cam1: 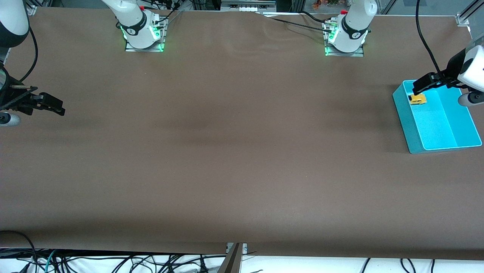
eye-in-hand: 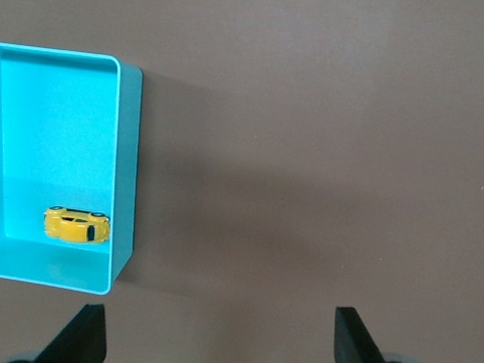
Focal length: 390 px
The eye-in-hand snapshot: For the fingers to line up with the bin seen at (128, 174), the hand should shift 160 millimetres left.
